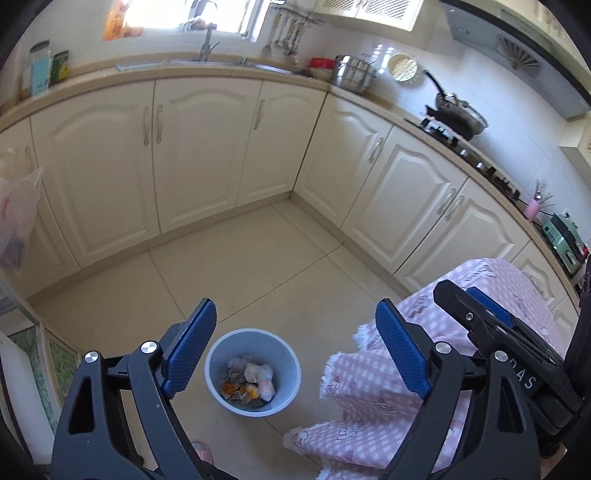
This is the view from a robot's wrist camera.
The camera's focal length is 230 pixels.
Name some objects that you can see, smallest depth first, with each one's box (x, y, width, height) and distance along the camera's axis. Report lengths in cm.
light blue trash bin: [205, 328, 96, 89], 61.0 cm
stainless steel pot: [423, 70, 65, 66], 74.5 cm
stainless steel pot: [332, 55, 45, 38], 112.6 cm
red bowl: [308, 58, 27, 11], 127.0 cm

